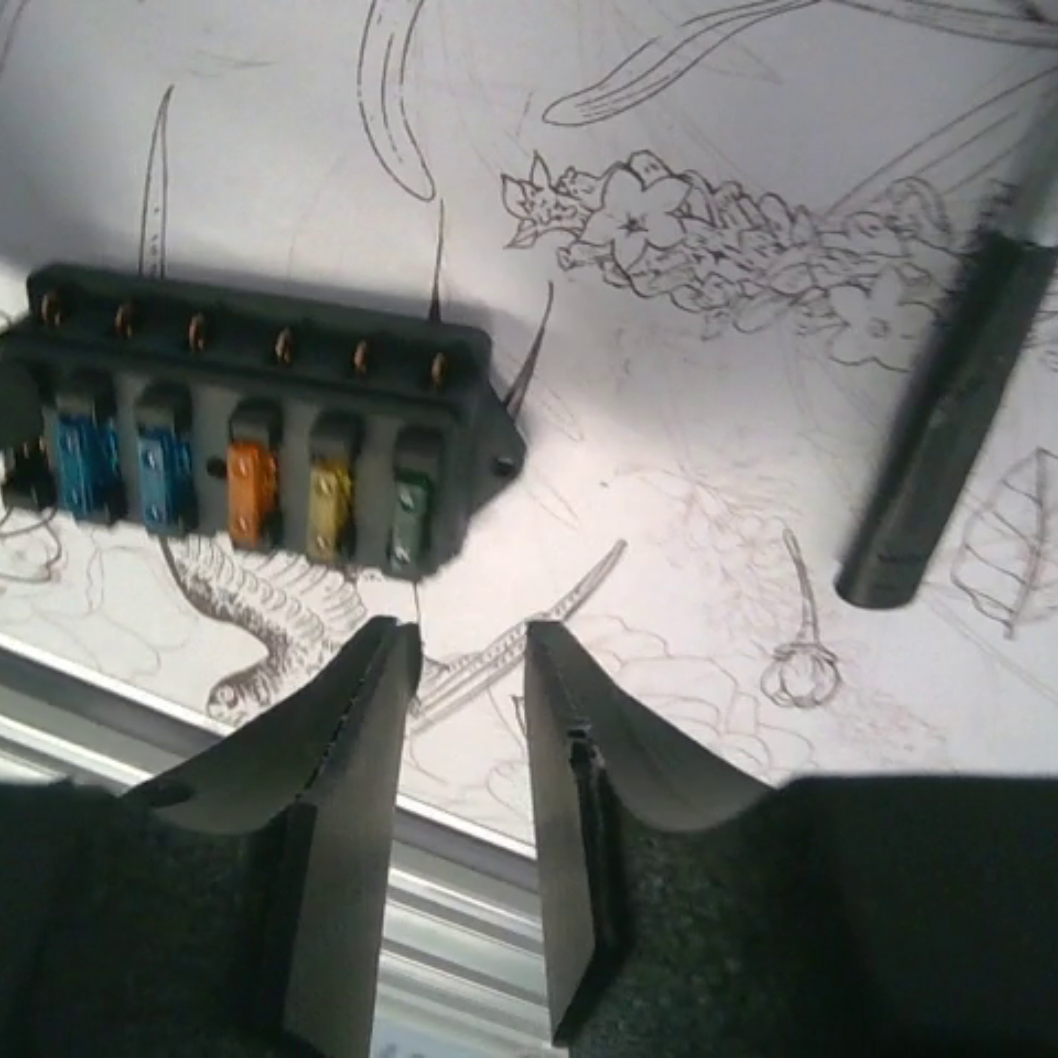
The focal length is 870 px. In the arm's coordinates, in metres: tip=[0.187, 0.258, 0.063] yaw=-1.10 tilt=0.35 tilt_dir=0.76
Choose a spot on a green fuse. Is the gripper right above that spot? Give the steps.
Green fuse: pixel (411, 486)
Spot straight below the gripper: (465, 551)
Error right in the image ≈ -0.009 m
Error up in the image ≈ 0.019 m
Image right, in the arm's axes = (cos(yaw), sin(yaw)) = (cos(-1.10), sin(-1.10)) = (0.454, -0.891)
Image up, in the arm's axes = (-sin(yaw), cos(yaw)) = (0.891, 0.454)
Move = error right * image right + error up * image up = -0.009 * (0.454, -0.891) + 0.019 * (0.891, 0.454) = (0.013, 0.017) m
New position = tip + move = (0.187, 0.258) + (0.013, 0.017) = (0.200, 0.275) m
Distance to move = sqrt(0.013^2 + 0.017^2) = 0.021 m
Lined up (within 0.02 m)? 0.021 >= 0.02, so no
